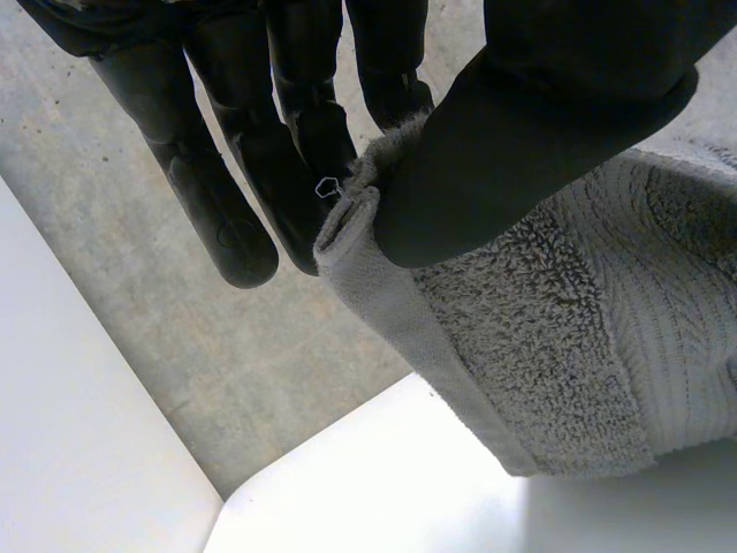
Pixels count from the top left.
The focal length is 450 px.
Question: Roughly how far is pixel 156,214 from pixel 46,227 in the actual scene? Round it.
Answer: It comes to 0.14 m.

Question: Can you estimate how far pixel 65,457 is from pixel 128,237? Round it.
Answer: About 0.29 m.

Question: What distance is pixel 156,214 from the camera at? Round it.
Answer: Looks like 0.60 m.

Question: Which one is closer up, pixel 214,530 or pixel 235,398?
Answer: Pixel 214,530 sits closer.

